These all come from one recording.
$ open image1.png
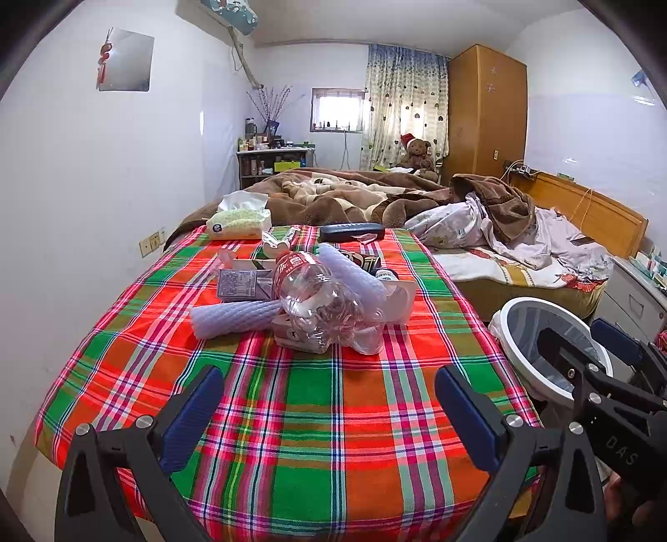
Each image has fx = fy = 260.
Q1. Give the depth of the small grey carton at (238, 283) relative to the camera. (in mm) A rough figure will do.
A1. roughly 294 mm

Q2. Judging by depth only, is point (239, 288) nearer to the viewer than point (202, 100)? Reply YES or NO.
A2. YES

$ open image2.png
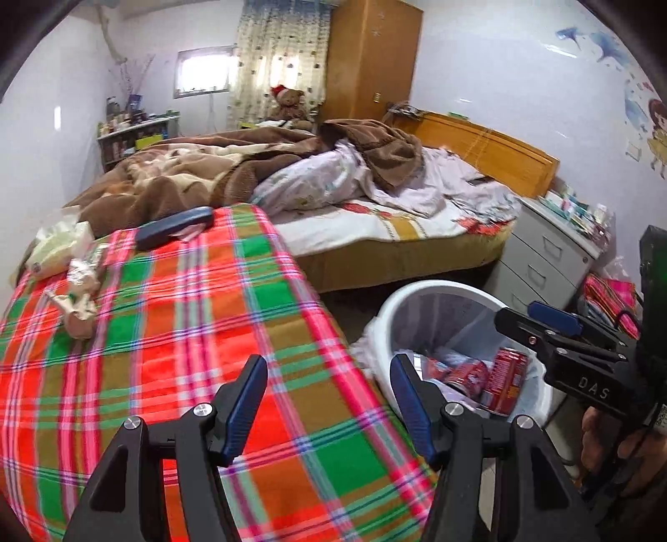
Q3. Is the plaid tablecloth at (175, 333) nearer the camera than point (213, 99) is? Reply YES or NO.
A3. YES

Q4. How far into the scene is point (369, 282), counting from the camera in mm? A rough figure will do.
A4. roughly 745 mm

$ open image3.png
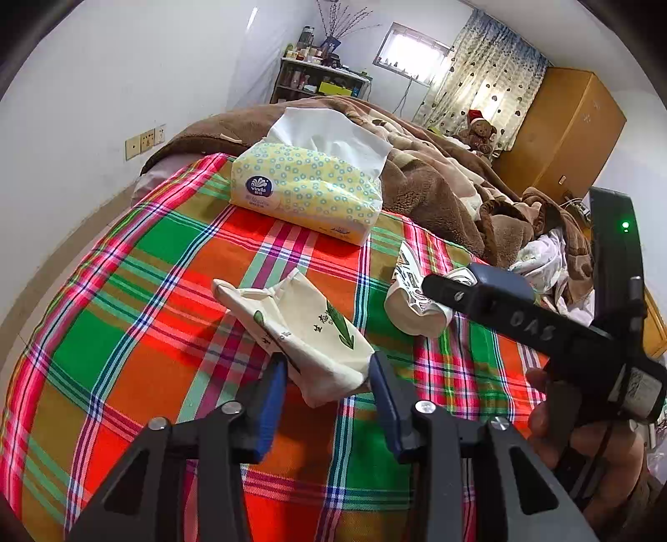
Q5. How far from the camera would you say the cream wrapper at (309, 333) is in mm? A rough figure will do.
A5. roughly 120 mm

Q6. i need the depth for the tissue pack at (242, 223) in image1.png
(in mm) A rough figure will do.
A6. roughly 522 mm

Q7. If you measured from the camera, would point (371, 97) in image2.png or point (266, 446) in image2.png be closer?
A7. point (266, 446) in image2.png

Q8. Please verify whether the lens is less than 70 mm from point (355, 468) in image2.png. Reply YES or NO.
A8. NO

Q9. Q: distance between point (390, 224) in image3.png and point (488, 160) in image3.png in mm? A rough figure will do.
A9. roughly 2451 mm

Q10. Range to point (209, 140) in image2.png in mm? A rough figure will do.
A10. roughly 1167 mm

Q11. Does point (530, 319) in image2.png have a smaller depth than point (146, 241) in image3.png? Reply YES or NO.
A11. YES

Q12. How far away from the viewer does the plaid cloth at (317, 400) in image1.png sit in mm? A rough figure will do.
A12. roughly 218 mm

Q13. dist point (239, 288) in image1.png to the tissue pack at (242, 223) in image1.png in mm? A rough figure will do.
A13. roughly 283 mm

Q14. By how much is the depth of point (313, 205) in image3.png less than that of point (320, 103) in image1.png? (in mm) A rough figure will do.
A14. 2030 mm

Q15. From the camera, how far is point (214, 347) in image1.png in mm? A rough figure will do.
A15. roughly 268 mm

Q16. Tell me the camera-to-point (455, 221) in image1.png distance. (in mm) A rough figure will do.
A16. roughly 786 mm

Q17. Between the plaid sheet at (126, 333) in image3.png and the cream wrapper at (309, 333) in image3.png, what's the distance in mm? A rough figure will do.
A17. roughly 111 mm

